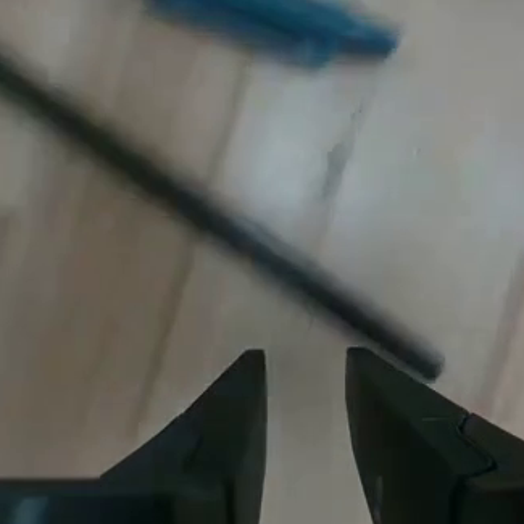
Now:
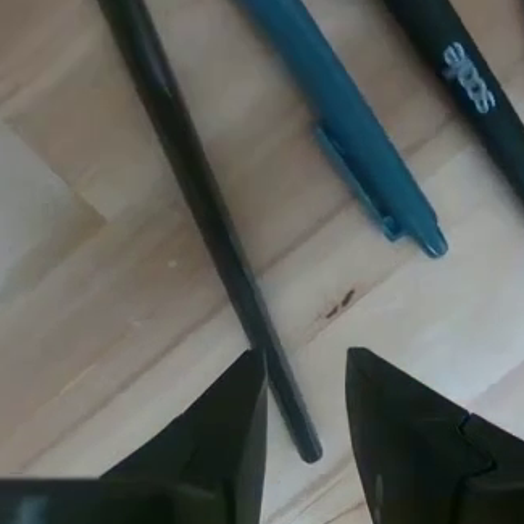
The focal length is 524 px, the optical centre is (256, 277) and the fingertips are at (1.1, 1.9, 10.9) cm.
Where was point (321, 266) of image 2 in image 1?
[275, 142]
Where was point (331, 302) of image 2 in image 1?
[318, 175]
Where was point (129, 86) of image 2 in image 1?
out of view
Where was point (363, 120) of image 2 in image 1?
out of view
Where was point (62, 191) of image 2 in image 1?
out of view
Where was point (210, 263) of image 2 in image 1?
[149, 199]
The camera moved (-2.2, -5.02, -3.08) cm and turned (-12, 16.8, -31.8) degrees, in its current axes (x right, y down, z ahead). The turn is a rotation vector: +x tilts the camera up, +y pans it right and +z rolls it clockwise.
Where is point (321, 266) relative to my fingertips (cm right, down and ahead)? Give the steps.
Match in image 1: (275, 142)
Lens distortion: small
Corrected for the turn = (275, 142) rotated by (12, -16.8, 31.8) degrees = (230, 10)
Disparity in y = 10 - 266 = -256 px
Pixels from centre = 10 - 277 = -267 px
Depth = (focal length * move down - pixels from centre * move ahead) / disparity = (524 * (-5.02) - (-267) * (-3.08)) / (-256) = (-2630.48 - 822.36) / (-256) = -3452.84 / (-256) = 13.5 cm
Right of the camera = (x - centre x) * depth / focal length = (321 - 256) * 13.5 / 524 = 1.7 cm
Down from the camera = (y - centre y) * depth / focal length = (266 - 277) * 13.5 / 524 = -0.3 cm
Offset = (right, down, depth) - fingertips = (1.7, -0.3, 13.5) - (1.1, 1.9, 10.9) = (0.6, -2.2, 2.6) cm
Between the fingers? no
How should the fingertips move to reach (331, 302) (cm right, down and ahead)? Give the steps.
Match in image 1: (318, 175)
Lens distortion: small
Corrected for the turn = (318, 175) rotated by (12, -16.8, 31.8) degrees = (248, 70)
Disparity in y = 70 - 302 = -232 px
Pixels from centre = 70 - 277 = -207 px
Depth = (focal length * move down - pixels from centre * move ahead) / disparity = (524 * (-5.02) - (-207) * (-3.08)) / (-232) = (-2630.48 - 637.56) / (-232) = -3268.04 / (-232) = 14.1 cm
Right of the camera = (x - centre x) * depth / focal length = (331 - 256) * 14.1 / 524 = 2.0 cm
Down from the camera = (y - centre y) * depth / focal length = (302 - 277) * 14.1 / 524 = 0.7 cm
Offset = (right, down, depth) - fingertips = (2.0, 0.7, 14.1) - (1.1, 1.9, 10.9) = (0.9, -1.2, 3.2) cm
Between the fingers? no
